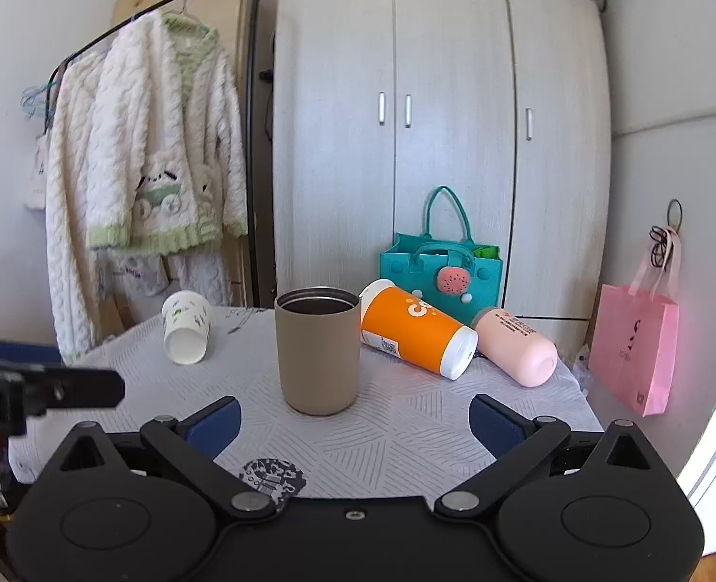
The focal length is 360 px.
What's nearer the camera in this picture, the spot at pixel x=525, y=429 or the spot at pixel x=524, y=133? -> The spot at pixel x=525, y=429.
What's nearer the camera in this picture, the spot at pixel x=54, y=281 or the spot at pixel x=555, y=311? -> The spot at pixel x=54, y=281.
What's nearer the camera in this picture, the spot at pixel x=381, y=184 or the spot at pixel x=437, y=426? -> The spot at pixel x=437, y=426.
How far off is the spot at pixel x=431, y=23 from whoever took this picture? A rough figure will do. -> 32 inches.
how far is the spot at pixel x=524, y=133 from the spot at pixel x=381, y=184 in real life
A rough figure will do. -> 18 inches.
